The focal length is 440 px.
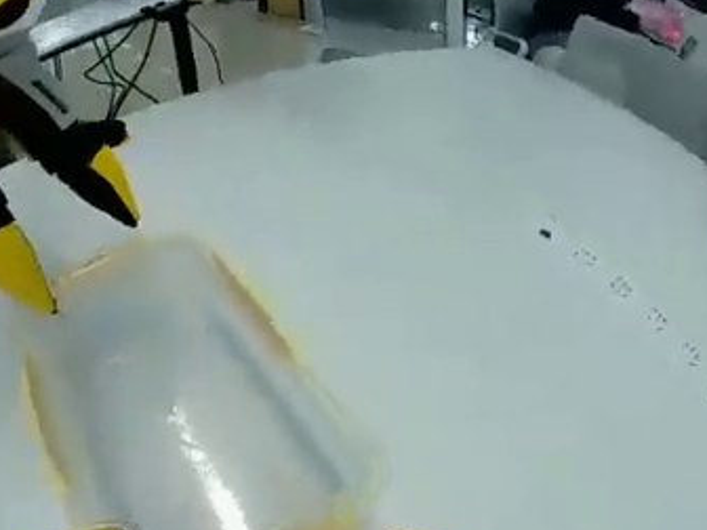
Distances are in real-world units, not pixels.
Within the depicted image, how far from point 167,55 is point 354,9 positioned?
220.1cm

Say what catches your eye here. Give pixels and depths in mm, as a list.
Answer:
- container (194, 436): 213 mm

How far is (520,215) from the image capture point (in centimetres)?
38.5

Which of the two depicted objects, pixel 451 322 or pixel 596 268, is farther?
pixel 596 268

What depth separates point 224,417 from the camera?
0.223m

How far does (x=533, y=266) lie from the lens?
334 mm

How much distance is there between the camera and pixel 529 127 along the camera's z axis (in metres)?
0.551

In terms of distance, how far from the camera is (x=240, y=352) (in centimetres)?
25.7

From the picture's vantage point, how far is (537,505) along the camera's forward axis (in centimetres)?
19.5

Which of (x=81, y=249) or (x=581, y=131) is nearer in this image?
(x=81, y=249)

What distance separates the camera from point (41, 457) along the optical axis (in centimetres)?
18.8

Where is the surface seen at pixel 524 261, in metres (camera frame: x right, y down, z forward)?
(0.138, -0.006, 0.336)

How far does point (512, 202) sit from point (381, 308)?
0.194 meters

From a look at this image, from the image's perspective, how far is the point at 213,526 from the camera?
17.7 centimetres

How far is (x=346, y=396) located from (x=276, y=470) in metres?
0.058

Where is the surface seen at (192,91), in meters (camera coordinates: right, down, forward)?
(-0.301, -0.357, 0.799)

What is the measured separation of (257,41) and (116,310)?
3.712 m

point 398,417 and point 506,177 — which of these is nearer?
point 398,417
